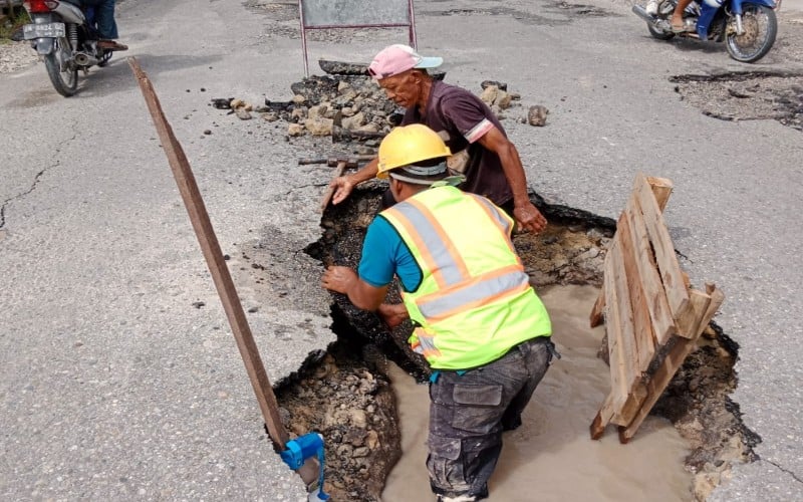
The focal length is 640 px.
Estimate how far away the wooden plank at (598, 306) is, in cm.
405.9
